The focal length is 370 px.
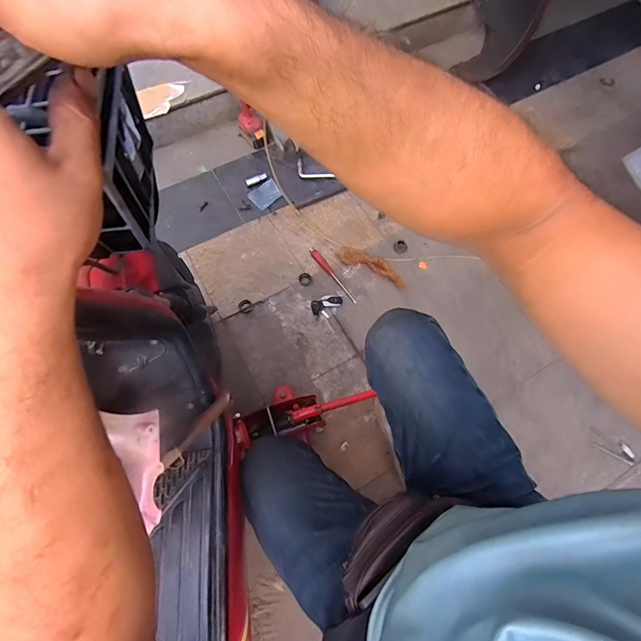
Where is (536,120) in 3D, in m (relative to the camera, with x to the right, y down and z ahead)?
(0.874, -0.808, 1.502)

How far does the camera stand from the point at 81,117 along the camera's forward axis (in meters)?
0.192

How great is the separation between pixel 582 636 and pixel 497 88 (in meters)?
1.796

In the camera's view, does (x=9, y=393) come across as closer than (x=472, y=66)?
Yes

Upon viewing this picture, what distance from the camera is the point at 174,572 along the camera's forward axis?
0.545 metres

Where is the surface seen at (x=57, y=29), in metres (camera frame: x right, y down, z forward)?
(-0.098, -0.109, 0.139)

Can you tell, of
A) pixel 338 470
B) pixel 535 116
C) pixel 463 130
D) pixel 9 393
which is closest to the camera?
pixel 9 393

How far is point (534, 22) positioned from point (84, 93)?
1703 mm

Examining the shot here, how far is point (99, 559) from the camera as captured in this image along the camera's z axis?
0.202 metres

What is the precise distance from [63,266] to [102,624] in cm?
18.7

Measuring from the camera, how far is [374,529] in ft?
1.661

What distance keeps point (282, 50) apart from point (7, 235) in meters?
0.147

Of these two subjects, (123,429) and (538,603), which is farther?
(123,429)

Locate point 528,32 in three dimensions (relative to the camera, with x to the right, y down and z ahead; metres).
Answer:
(0.752, -1.039, 1.342)

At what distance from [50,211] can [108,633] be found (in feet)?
0.715

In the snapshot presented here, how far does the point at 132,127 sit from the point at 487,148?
1.376 feet

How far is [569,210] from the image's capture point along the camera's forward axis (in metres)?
0.234

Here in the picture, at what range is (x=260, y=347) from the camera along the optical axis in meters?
1.086

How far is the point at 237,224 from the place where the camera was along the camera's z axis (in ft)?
4.281

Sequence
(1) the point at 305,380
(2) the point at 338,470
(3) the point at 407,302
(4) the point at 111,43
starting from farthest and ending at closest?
1. (3) the point at 407,302
2. (1) the point at 305,380
3. (2) the point at 338,470
4. (4) the point at 111,43

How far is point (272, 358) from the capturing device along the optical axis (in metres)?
1.075

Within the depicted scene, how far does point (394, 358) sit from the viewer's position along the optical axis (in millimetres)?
555

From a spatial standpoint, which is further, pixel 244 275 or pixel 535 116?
pixel 535 116
